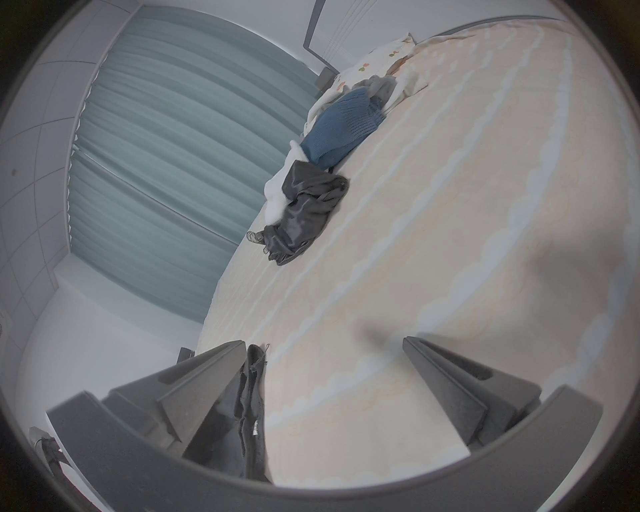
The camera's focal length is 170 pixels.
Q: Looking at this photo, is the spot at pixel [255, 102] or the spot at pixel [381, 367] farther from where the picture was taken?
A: spot at pixel [255, 102]
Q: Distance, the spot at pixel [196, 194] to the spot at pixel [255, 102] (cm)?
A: 95.2
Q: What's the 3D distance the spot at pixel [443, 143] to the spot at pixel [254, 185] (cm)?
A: 156.6
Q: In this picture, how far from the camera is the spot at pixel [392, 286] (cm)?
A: 12.5
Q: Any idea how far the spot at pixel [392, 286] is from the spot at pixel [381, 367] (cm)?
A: 5.9
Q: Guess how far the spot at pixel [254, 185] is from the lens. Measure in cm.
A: 142.7
